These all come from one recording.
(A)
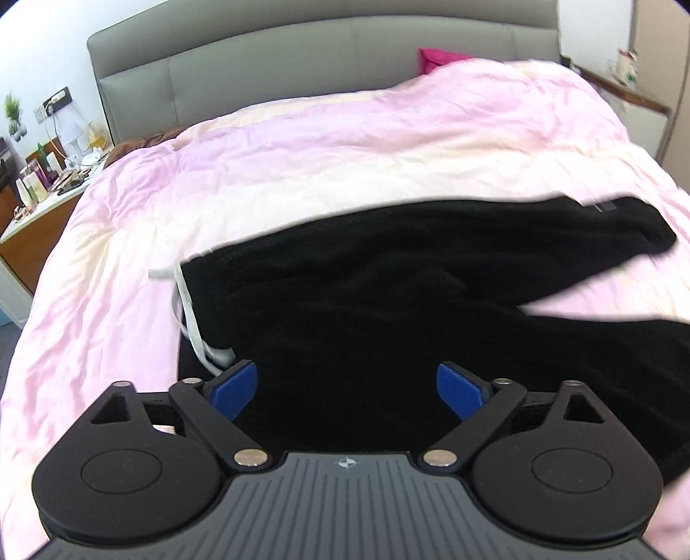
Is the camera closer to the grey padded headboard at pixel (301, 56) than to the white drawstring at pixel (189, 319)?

no

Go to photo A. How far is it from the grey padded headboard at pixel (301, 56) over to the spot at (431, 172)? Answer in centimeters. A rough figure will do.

68 cm

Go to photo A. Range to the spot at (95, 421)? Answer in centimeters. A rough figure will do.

6 cm

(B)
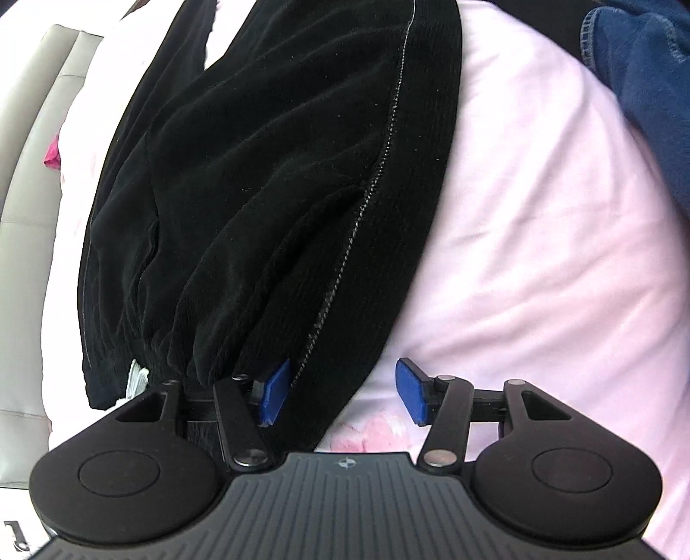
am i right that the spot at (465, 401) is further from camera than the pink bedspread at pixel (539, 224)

no

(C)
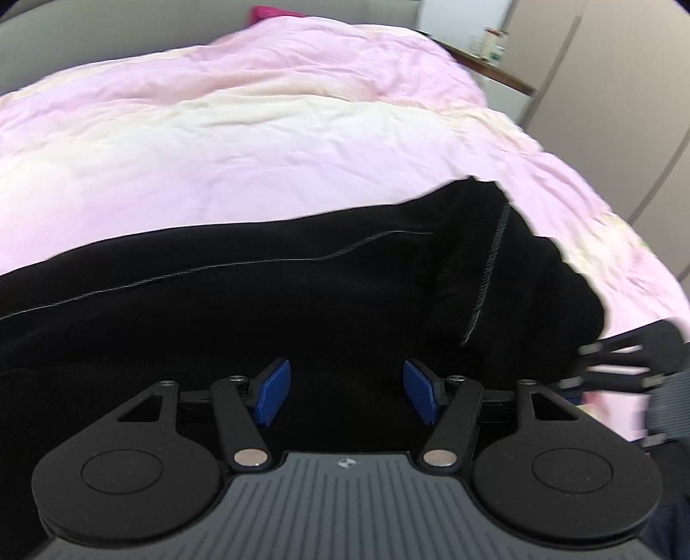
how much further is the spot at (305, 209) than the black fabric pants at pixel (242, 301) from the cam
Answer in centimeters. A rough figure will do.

12 cm

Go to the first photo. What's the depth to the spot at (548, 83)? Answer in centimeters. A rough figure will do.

69 cm

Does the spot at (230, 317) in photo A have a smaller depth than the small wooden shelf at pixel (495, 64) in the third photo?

yes

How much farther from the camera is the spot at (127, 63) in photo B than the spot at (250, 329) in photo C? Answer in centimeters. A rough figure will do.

32 cm

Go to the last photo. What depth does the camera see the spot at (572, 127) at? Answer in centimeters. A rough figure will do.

115 cm

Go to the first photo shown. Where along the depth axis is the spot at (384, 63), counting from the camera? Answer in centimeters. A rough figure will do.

87 cm

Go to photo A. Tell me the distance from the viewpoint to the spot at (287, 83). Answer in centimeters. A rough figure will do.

87 cm

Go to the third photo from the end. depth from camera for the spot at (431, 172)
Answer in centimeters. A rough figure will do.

53 cm

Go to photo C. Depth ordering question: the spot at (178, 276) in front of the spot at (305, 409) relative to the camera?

no

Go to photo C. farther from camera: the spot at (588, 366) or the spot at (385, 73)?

the spot at (385, 73)

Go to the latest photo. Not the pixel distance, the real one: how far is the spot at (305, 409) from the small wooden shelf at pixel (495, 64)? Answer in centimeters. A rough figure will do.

172 cm

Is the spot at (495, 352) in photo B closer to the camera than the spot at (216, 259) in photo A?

yes

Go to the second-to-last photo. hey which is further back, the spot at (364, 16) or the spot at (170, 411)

the spot at (364, 16)

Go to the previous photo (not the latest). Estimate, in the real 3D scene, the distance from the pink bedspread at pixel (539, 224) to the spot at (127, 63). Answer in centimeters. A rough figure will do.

91 cm

